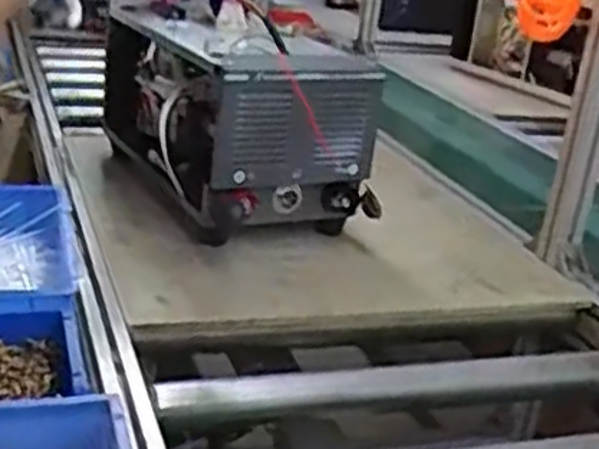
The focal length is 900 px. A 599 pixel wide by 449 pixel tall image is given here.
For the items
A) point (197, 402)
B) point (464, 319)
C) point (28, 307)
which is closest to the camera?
point (28, 307)

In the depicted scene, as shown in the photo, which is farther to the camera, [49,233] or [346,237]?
[346,237]

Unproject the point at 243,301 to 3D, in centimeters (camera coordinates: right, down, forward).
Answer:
(-6.6, 9.1, 105.0)

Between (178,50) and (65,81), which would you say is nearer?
(178,50)

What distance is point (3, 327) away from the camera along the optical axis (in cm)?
78.1

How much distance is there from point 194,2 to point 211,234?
38.8cm

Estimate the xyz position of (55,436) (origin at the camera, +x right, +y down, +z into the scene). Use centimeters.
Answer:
(-17.8, 15.5, 65.1)

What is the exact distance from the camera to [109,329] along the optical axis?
957 mm

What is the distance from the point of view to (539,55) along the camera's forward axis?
2.290 m

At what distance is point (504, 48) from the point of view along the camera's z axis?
8.161 feet

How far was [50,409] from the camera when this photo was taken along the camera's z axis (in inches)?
25.36

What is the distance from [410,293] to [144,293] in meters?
0.336

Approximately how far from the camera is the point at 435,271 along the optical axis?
48.22 inches

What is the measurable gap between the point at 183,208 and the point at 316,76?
0.240m

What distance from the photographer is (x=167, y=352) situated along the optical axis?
101.4 cm

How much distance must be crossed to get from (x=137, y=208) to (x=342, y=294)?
350 millimetres

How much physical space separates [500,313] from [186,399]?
0.421 m

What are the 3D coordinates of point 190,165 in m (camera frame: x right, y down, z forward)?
(-0.168, -0.091, 1.382)

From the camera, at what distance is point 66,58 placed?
83.37 inches

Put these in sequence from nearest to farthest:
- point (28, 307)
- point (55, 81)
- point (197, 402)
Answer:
point (28, 307) → point (197, 402) → point (55, 81)

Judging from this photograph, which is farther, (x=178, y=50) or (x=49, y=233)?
(x=178, y=50)

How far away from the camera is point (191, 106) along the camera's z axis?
1249mm

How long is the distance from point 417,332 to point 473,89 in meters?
1.597
